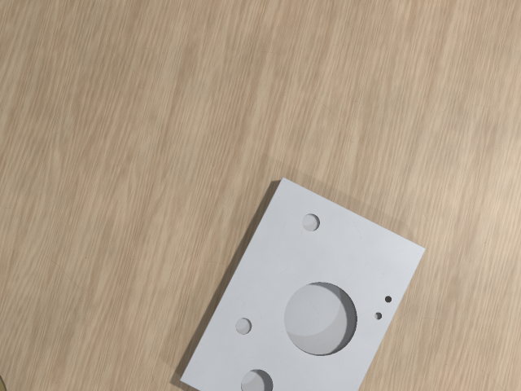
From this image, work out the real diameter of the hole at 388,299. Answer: 5 mm
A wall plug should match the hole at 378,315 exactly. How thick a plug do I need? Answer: 5 mm
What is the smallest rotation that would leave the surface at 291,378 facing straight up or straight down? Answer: 0 deg
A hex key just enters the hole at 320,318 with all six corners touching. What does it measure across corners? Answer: 53 mm
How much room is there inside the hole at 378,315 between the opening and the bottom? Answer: 6 mm
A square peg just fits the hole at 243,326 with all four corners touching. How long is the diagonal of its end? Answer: 12 mm
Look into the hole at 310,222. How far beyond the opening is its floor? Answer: 4 mm
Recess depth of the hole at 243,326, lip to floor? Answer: 3 mm
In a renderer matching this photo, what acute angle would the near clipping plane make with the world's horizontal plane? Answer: 7 deg
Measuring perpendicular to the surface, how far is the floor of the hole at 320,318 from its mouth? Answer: 14 mm
